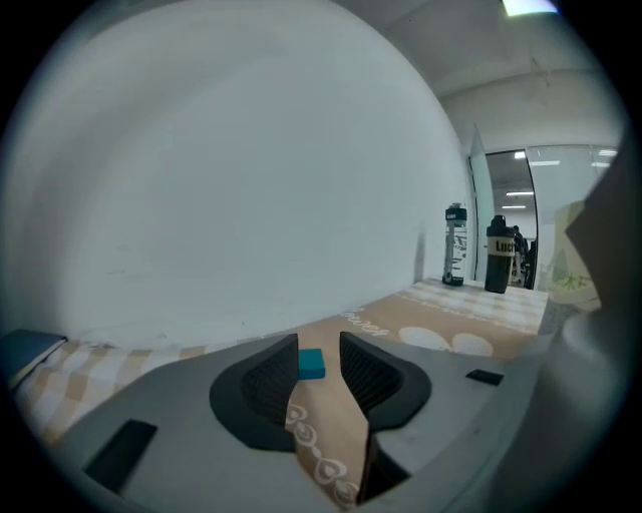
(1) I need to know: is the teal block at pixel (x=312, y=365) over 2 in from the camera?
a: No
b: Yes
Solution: b: Yes
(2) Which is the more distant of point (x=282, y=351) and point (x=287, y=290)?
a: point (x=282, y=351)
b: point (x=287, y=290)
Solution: b: point (x=287, y=290)
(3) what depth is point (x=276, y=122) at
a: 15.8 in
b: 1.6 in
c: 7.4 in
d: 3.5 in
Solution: c: 7.4 in
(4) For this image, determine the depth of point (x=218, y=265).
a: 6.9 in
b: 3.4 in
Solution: a: 6.9 in
